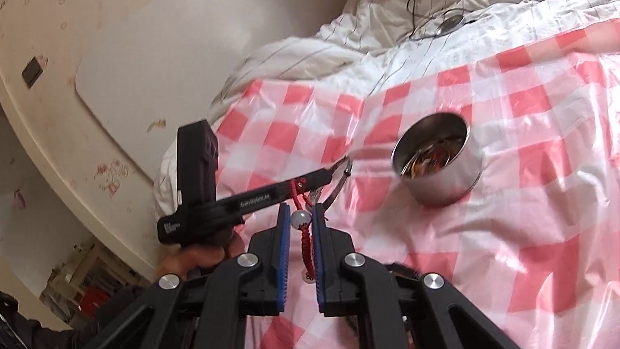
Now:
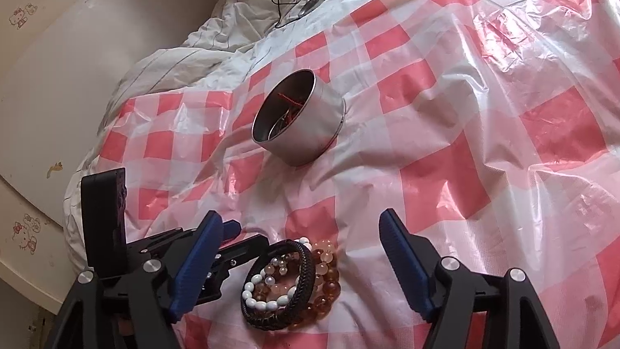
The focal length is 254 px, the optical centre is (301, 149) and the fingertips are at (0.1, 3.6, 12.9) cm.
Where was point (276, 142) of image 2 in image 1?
[417, 181]
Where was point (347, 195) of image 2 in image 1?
[469, 256]
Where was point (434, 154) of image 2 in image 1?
[551, 245]
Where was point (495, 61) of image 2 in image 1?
[618, 166]
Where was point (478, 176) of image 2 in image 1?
[576, 282]
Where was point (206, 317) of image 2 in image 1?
[301, 325]
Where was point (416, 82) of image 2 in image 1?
[554, 165]
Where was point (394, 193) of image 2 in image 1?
[509, 269]
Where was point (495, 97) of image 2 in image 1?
[610, 208]
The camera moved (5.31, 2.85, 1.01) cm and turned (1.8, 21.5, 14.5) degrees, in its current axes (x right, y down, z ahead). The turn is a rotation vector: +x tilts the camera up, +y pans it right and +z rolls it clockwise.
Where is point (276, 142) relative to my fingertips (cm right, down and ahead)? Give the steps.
Same point in image 1: (417, 181)
Lens distortion: too large to triangulate
Estimated depth: about 24.4 cm
Right of the camera = (x - centre x) * depth / focal length = (276 - 301) * 24.4 / 254 = -2.4 cm
Down from the camera = (y - centre y) * depth / focal length = (142 - 149) * 24.4 / 254 = -0.7 cm
From the fingertips = (right, down, depth) - fingertips = (-2.4, -0.7, 24.4) - (0.1, 3.6, 12.9) = (-2.5, -4.3, 11.5) cm
Is that point where the fingertips would close? no
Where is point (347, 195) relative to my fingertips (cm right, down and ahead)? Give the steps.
Same point in image 1: (469, 256)
Lens distortion: too large to triangulate
Estimated depth: about 18.9 cm
Right of the camera = (x - centre x) * depth / focal length = (347 - 301) * 18.9 / 254 = 3.4 cm
Down from the camera = (y - centre y) * depth / focal length = (195 - 149) * 18.9 / 254 = 3.4 cm
From the fingertips = (right, down, depth) - fingertips = (3.4, 3.4, 18.9) - (0.1, 3.6, 12.9) = (3.3, -0.2, 6.0) cm
Is that point where the fingertips would close? no
